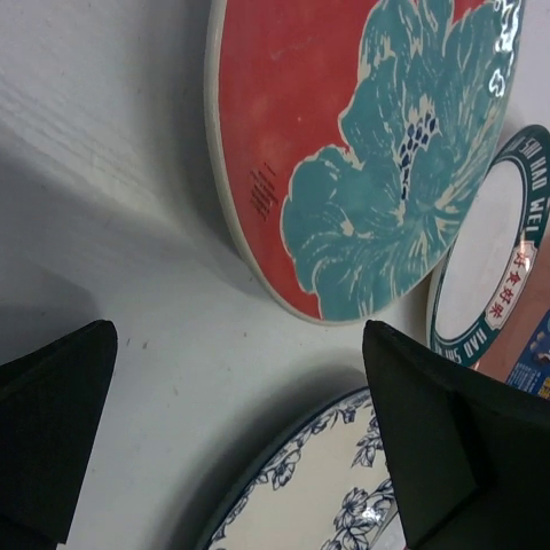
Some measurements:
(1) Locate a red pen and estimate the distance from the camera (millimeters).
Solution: not in this picture
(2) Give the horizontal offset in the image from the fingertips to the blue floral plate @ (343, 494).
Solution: right 70 millimeters
